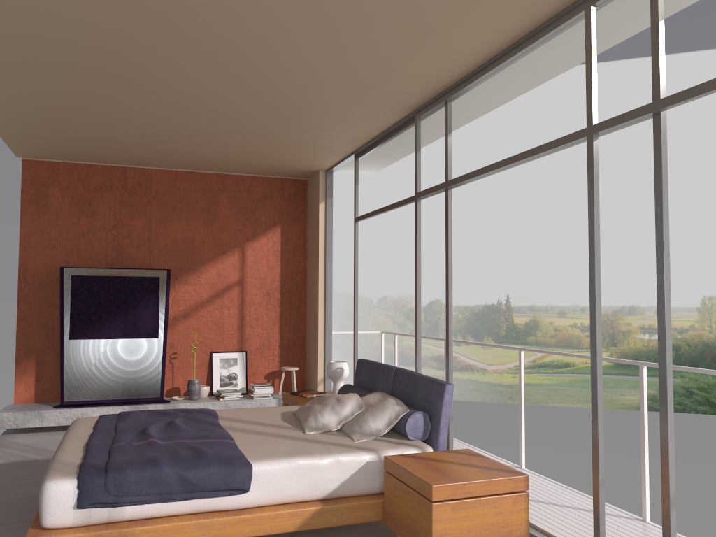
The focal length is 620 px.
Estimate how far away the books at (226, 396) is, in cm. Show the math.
Opposite edges: (214, 395), (242, 395)
Physical span ≈ 34.6 cm
Span in the image = 242 − 214 = 28 px
Distance = focal length × physical span ÷ span in the image = 620 × 34.6 ÷ 28 = 766.1 cm
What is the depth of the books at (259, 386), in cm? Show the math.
Opposite edges: (249, 385), (273, 387)
Physical span ≈ 30.6 cm
Span in the image = √((273 − 249)² + (387 − 385)²) = 24 px
Distance = focal length × physical span ÷ span in the image = 620 × 30.6 ÷ 24 = 790.5 cm
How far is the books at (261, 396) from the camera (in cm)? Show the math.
Opposite edges: (250, 396), (273, 396)
Physical span ≈ 28.4 cm
Span in the image = 273 − 250 = 23 px
Distance = focal length × physical span ÷ span in the image = 620 × 28.4 ÷ 23 = 765.6 cm
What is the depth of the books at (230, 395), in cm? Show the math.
Opposite edges: (215, 394), (241, 395)
Physical span ≈ 32.4 cm
Span in the image = √((241 − 215)² + (395 − 394)²) = 26 px
Distance = focal length × physical span ÷ span in the image = 620 × 32.4 ÷ 26 = 772.6 cm
